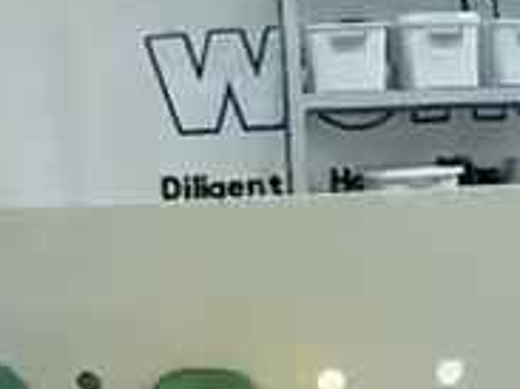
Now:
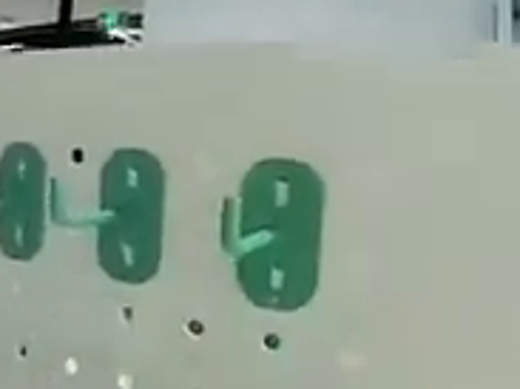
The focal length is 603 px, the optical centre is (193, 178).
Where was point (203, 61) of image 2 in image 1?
[71, 235]
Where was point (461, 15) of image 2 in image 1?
out of view
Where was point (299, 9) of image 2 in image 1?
out of view
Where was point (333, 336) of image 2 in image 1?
out of view
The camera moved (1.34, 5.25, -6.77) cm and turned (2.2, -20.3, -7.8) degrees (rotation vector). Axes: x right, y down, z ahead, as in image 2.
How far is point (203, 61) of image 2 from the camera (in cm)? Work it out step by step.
Match in image 1: (71, 235)
Lens distortion: small
Without the rotation = (71, 235) rotated by (-2.2, 20.3, 7.8) degrees = (278, 256)
Shift in y = 256 - 61 = 195 px
Pixels from centre = 256 - 178 = 78 px
Depth = (focal length * move down - pixels from centre * move ahead) / shift = (603 * 5.25 - 78 * (-6.77)) / 195 = (3165.75 - (-528.06)) / 195 = 3693.81 / 195 = 18.9 cm
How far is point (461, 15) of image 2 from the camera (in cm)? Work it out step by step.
Match in image 1: out of view, so can't triangulate
Estimated depth ≈ 239.5 cm
